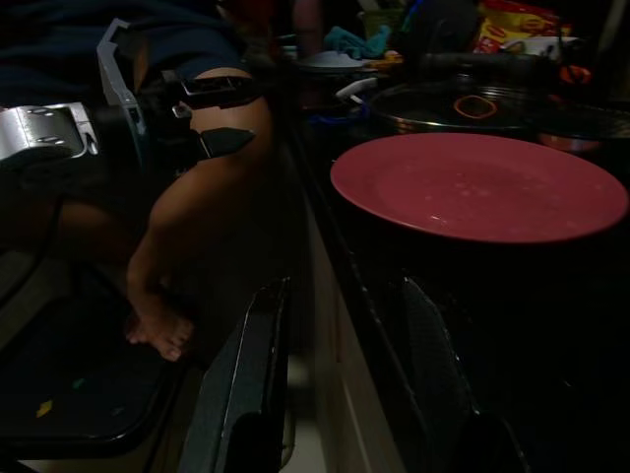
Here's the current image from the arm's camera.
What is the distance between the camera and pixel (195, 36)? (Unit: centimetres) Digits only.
65.3
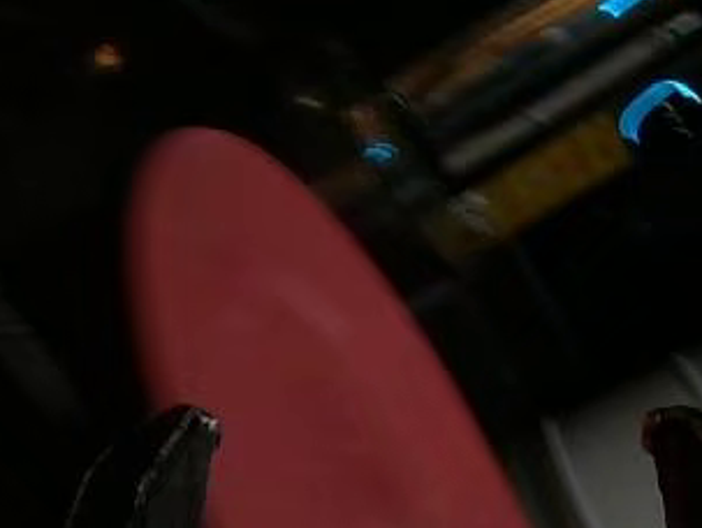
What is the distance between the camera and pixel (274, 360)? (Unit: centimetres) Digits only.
21.7
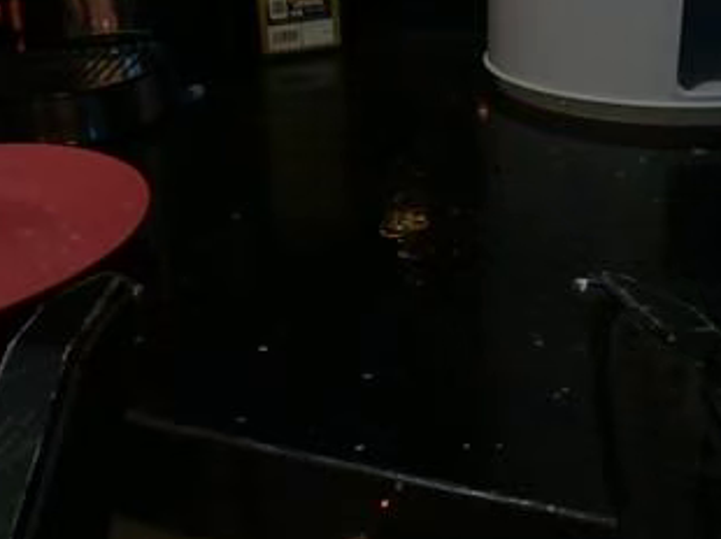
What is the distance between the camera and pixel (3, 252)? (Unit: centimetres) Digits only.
40.7
